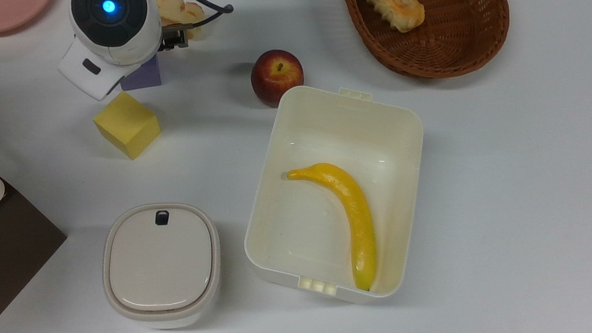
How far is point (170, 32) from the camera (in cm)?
81.2
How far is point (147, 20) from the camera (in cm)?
57.2
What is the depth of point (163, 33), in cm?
81.2
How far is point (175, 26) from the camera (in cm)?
81.1
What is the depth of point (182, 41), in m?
0.82
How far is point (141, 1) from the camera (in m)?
0.56
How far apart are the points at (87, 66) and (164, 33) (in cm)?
14.3
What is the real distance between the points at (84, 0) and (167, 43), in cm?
30.0
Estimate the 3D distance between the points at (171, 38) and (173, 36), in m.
0.01
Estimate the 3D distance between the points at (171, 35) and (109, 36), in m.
0.25
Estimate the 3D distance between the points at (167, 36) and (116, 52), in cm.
23.0
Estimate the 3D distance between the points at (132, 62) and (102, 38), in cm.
12.0
